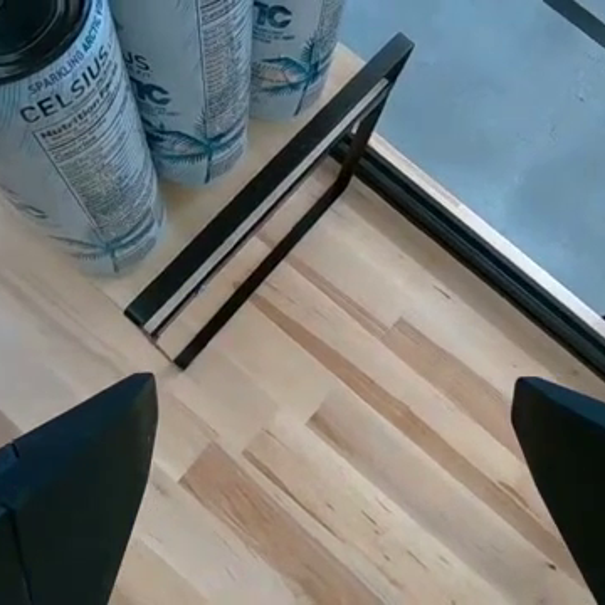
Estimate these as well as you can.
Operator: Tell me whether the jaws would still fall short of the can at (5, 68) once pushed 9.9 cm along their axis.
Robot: no
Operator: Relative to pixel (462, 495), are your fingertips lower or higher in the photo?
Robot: higher
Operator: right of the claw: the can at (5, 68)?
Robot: no
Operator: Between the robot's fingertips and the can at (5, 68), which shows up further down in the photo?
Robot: the robot's fingertips
